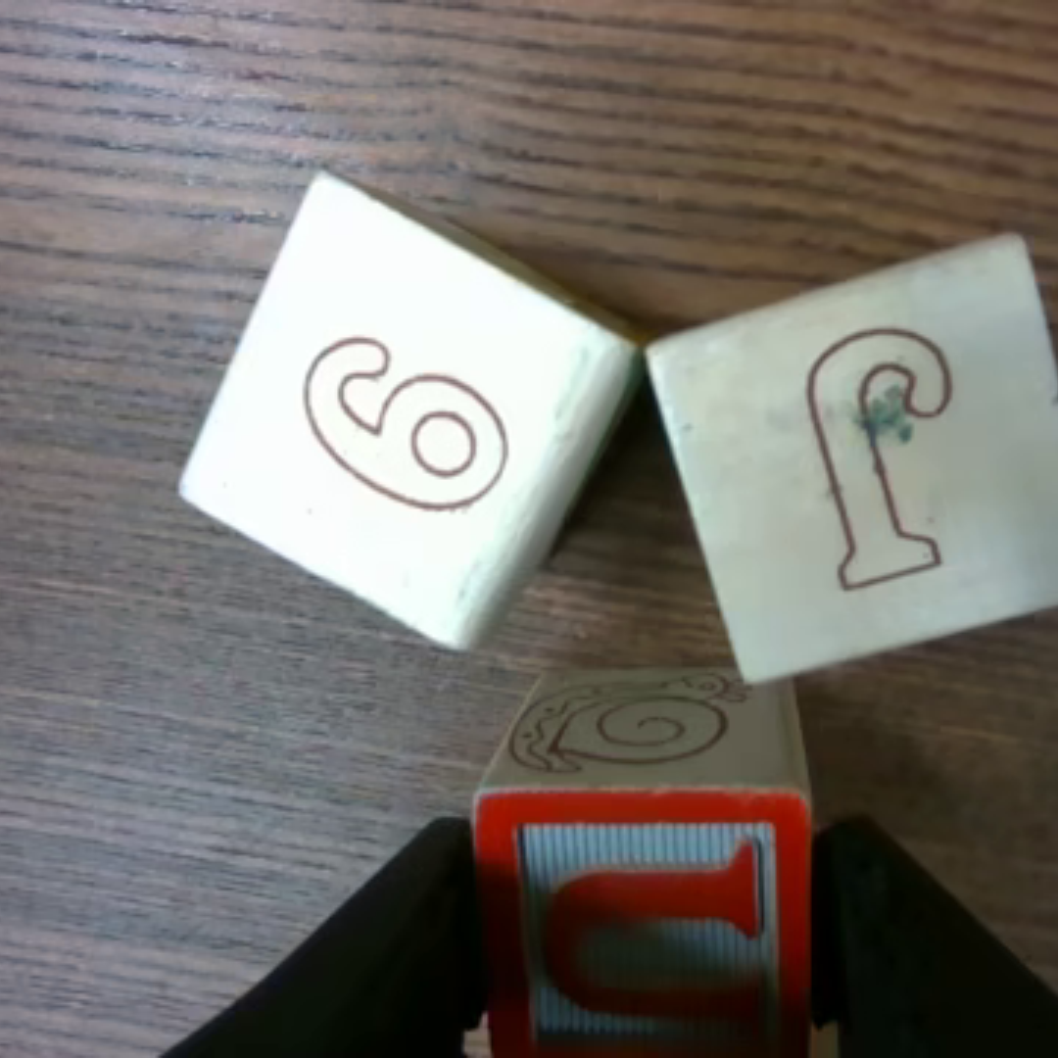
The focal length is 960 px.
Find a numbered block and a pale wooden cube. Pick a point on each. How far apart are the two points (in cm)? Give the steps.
Numbered block: pixel (427, 383), depth ≈ 7.7 cm
Pale wooden cube: pixel (642, 797), depth ≈ 7.9 cm
Difference in the image plane ≈ 3.8 cm
Depth difference = 7.9 - 7.7 = 0.2 cm
Total distance = √(difference in the image plane² + depth difference²) = √(3.8² + 0.2²) = 3.8 cm
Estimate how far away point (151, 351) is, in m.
0.110
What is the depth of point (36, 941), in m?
0.128
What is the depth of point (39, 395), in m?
0.112
